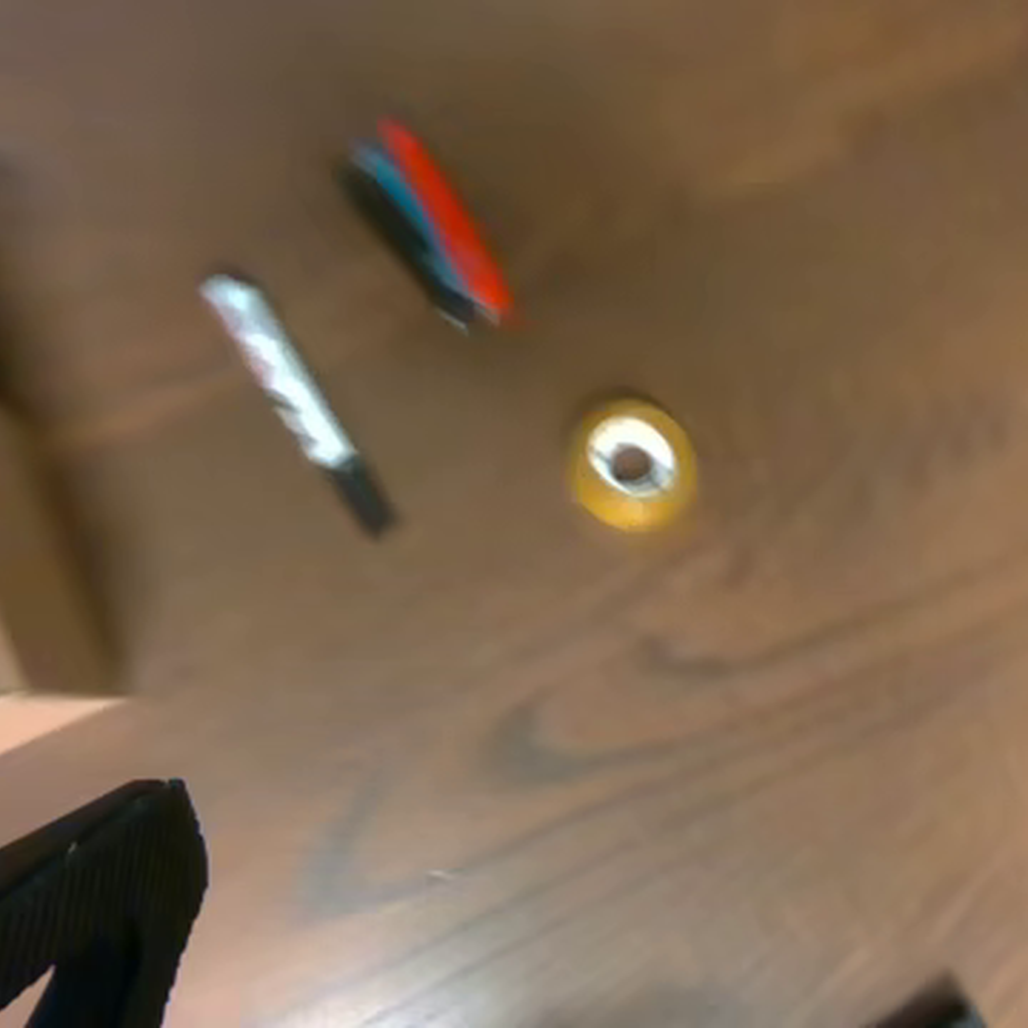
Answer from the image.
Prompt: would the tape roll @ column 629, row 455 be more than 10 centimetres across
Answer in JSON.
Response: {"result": false}

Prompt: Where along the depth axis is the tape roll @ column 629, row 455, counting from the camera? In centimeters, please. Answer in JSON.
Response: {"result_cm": 43.7}

